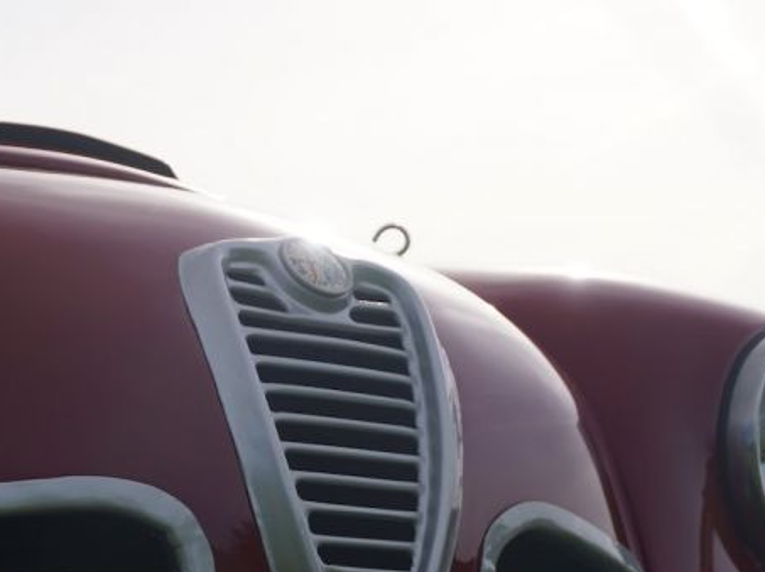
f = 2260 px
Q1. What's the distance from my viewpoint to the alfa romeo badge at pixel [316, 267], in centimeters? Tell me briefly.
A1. The alfa romeo badge at pixel [316, 267] appears at a camera distance of 166.2 cm.

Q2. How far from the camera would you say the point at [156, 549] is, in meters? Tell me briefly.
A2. Measured from the camera, the point at [156, 549] is 1.513 m away.

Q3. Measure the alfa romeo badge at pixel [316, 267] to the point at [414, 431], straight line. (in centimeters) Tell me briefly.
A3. From the alfa romeo badge at pixel [316, 267] to the point at [414, 431] it is 14.1 cm.

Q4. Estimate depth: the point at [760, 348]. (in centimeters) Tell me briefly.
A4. Seen from the camera, the point at [760, 348] lies at a depth of 194.8 cm.

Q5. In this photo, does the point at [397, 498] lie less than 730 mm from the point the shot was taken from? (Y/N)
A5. N.

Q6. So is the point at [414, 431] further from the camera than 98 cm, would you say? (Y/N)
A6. Y.

